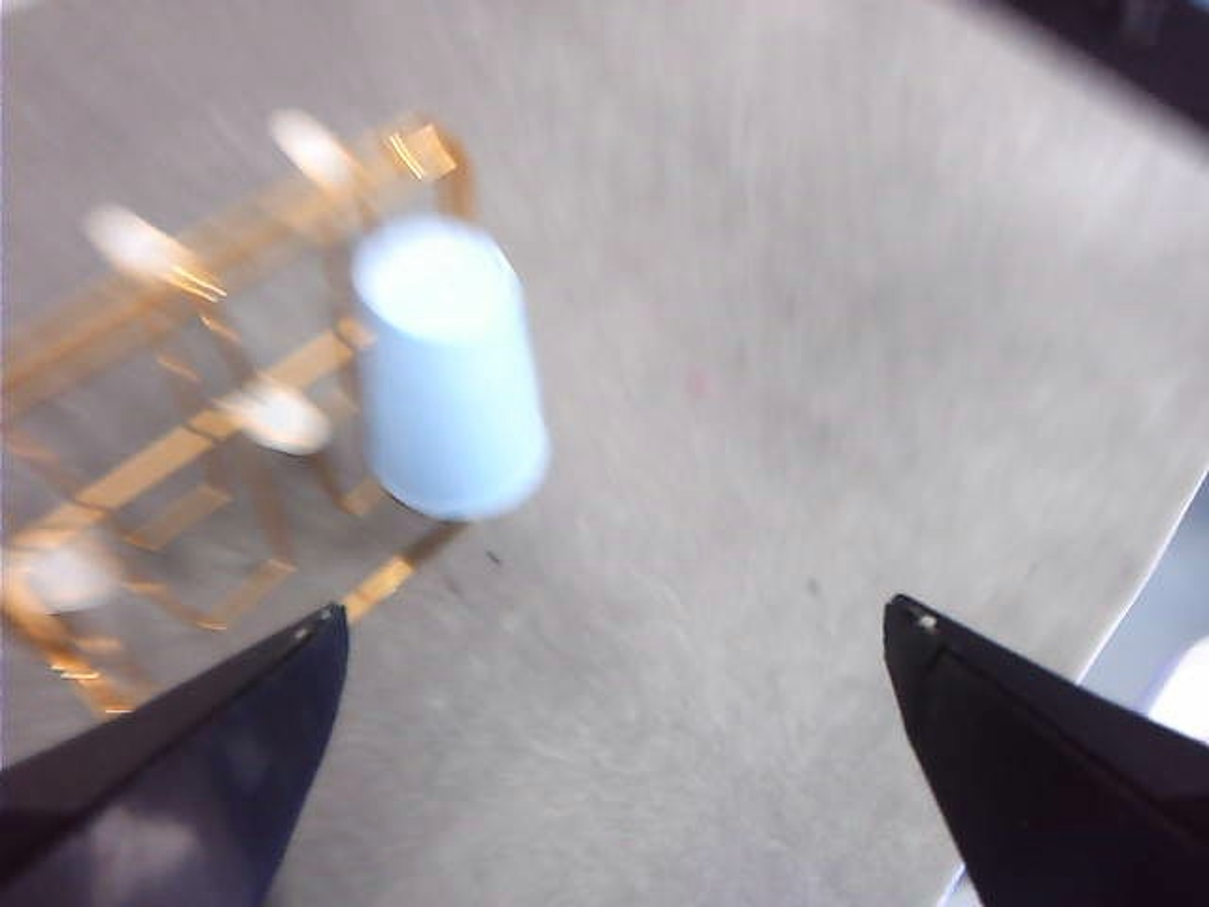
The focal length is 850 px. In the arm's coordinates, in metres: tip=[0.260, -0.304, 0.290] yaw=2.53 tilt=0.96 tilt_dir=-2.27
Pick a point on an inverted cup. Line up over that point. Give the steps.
Inverted cup: pixel (448, 365)
Going straight down, the gripper lands at: (543, 889)
Error right in the picture ≈ -0.048 m
Error up in the picture ≈ 0.157 m
Picture right, in the arm's axes = (cos(yaw), sin(yaw)) = (cos(2.53), sin(2.53)) = (-0.819, 0.574)
Picture up, in the arm's axes = (-sin(yaw), cos(yaw)) = (-0.574, -0.819)
Move = error right × picture right + error up × picture up = -0.048 × (-0.819, 0.574) + 0.157 × (-0.574, -0.819) = (-0.051, -0.156) m
Goal = tip + move = (0.260, -0.304) + (-0.051, -0.156) = (0.209, -0.460) m
Distance to move = √((-0.051)² + (-0.156)²) = 0.164 m
Lined up before moving (within 0.02 m)? 0.164 ≥ 0.02, so no
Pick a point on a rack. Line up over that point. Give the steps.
Rack: pixel (191, 456)
Going straight down, the gripper lands at: (543, 889)
Error right in the picture ≈ -0.186 m
Error up in the picture ≈ 0.194 m
Picture right, in the arm's axes = (cos(yaw), sin(yaw)) = (cos(2.53), sin(2.53)) = (-0.819, 0.574)
Picture up, in the arm's axes = (-sin(yaw), cos(yaw)) = (-0.574, -0.819)
Move = error right × picture right + error up × picture up = -0.186 × (-0.819, 0.574) + 0.194 × (-0.574, -0.819) = (0.041, -0.266) m
Goal = tip + move = (0.260, -0.304) + (0.041, -0.266) = (0.301, -0.570) m
Distance to move = √(0.041² + (-0.266)²) = 0.269 m
Lined up before moving (within 0.02 m)? 0.269 ≥ 0.02, so no
